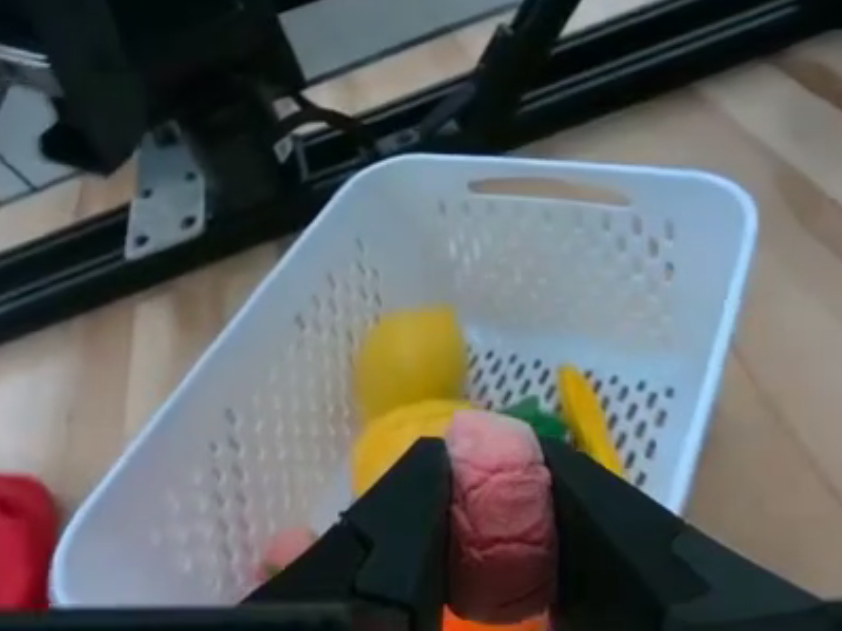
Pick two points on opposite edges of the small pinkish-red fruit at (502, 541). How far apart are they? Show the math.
Physical span ≈ 2.9 cm
Edge pixels: (499, 413), (504, 624)
Apparent span = √((504 - 499)² + (624 - 413)²) = 211 px
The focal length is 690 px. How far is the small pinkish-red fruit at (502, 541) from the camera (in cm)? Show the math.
Distance from the camera = focal length × physical span / apparent span = 690 × 2.9 / 211 = 9.5 cm
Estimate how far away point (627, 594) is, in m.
0.064
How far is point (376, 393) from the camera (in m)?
0.265
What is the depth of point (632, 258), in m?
0.247
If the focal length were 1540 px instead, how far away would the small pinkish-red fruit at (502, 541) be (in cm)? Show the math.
Distance from the camera = focal length × physical span / apparent span = 1540 × 2.9 / 211 = 21.2 cm
